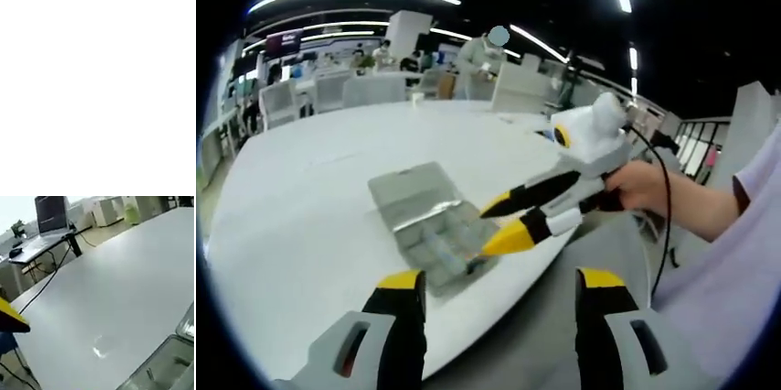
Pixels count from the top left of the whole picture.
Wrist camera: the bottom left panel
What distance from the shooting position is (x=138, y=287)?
0.466 m

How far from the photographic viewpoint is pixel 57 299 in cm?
57.6

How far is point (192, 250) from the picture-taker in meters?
0.540

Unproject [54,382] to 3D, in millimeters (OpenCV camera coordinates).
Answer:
(-82, 157, 313)

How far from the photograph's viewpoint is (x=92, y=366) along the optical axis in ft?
1.022

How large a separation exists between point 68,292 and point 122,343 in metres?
0.304

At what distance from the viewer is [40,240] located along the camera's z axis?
102.5 centimetres

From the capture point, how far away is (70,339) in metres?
0.394

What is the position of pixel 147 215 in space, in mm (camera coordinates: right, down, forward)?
(1037, -1695, 3803)

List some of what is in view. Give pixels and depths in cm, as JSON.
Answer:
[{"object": "white table", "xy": [124, 290], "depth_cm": 47.9}]

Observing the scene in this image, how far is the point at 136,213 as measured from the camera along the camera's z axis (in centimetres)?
376.2

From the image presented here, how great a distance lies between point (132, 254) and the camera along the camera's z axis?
25.97 inches

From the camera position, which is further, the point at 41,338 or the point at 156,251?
the point at 156,251

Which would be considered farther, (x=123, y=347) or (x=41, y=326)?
(x=41, y=326)

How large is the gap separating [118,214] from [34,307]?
458.1cm

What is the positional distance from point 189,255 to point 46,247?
0.579 m

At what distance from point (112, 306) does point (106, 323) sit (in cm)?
5.7

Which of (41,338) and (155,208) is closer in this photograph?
(41,338)
